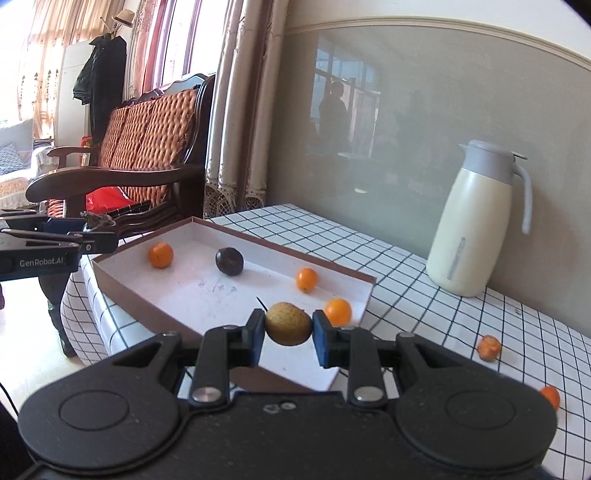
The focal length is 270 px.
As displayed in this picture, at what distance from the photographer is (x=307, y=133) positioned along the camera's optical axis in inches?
28.47

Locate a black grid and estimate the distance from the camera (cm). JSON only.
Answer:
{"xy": [406, 266], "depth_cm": 51.7}

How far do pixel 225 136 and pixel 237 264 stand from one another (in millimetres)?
485

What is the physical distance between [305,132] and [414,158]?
321 mm

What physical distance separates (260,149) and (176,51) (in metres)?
1.520

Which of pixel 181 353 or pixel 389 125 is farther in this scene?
pixel 389 125

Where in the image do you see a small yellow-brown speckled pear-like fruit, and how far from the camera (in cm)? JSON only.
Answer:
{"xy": [288, 323], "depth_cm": 13.3}

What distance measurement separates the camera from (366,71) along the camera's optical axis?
55.9cm

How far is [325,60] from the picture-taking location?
24.46 inches

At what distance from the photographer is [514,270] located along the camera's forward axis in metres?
0.441

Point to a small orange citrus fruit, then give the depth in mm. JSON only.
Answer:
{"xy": [160, 254], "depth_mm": 380}

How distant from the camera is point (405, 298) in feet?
1.360

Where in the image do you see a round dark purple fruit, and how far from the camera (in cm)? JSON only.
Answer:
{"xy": [229, 261], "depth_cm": 39.4}

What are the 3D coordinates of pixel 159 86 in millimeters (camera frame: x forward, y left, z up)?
(1592, 963, 1222)

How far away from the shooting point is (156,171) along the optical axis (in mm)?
736

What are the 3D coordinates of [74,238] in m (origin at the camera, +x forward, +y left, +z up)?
(0.160, 0.163, 0.010)

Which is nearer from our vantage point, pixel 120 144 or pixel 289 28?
pixel 289 28

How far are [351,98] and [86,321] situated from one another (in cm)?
83.8

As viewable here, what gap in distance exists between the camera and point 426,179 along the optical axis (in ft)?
1.778

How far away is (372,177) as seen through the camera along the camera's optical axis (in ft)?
2.069
